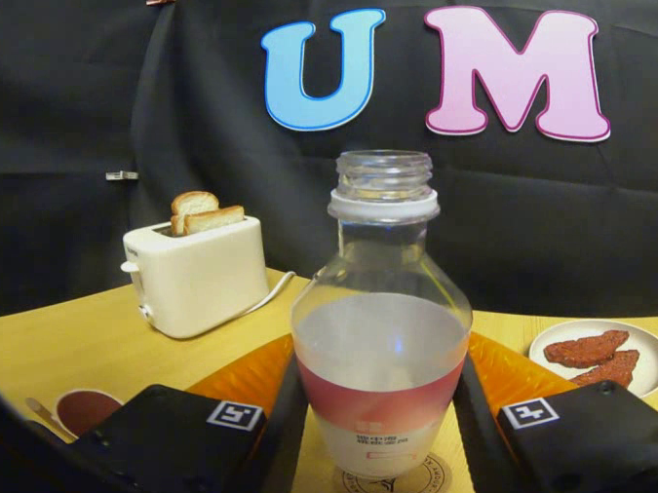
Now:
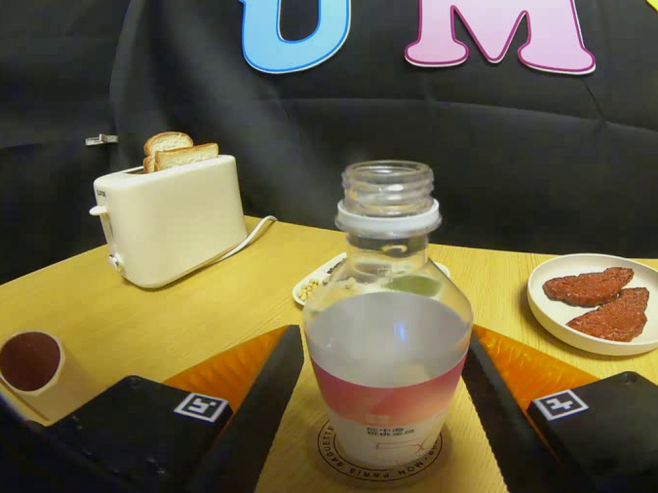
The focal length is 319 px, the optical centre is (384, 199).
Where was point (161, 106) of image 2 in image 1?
[183, 149]
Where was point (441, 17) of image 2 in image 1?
[462, 81]
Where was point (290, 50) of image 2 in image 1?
[314, 107]
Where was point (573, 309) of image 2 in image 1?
[568, 370]
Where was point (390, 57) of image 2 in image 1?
[412, 122]
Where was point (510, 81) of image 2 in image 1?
[527, 150]
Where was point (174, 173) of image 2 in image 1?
[202, 237]
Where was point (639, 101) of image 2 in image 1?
[651, 163]
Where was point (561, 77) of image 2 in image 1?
[576, 145]
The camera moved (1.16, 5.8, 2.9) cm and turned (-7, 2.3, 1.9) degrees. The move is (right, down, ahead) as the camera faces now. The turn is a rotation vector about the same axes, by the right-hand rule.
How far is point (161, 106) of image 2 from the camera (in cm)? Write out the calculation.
In image 1: (183, 149)
Lens distortion: too large to triangulate
Depth ≈ 71.1 cm
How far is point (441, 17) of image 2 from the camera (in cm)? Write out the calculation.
In image 1: (462, 81)
Lens distortion: too large to triangulate
Depth ≈ 46.4 cm
